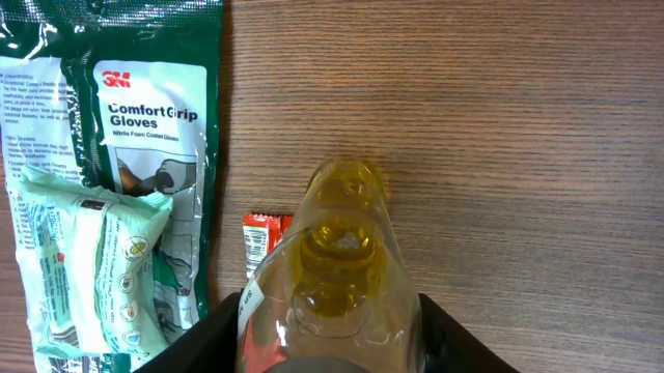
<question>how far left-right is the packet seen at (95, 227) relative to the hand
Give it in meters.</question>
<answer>The horizontal offset in the image from the tool tip to the packet seen at (95, 227) is 0.116 m to the left.</answer>
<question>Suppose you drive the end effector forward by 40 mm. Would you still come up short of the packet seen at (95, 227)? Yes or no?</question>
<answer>Yes</answer>
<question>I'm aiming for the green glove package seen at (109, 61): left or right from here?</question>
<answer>For alignment with the green glove package seen at (109, 61), the direction of travel is left.</answer>
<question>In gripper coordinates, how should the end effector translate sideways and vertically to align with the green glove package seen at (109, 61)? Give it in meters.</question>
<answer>Aligning the claw with the green glove package seen at (109, 61) in the gripper's frame takes 0.118 m to the left and 0.058 m up.</answer>
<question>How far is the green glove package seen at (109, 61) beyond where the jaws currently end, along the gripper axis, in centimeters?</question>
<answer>For the fingertips to be even with the green glove package seen at (109, 61), the arm must advance 11.7 cm.</answer>
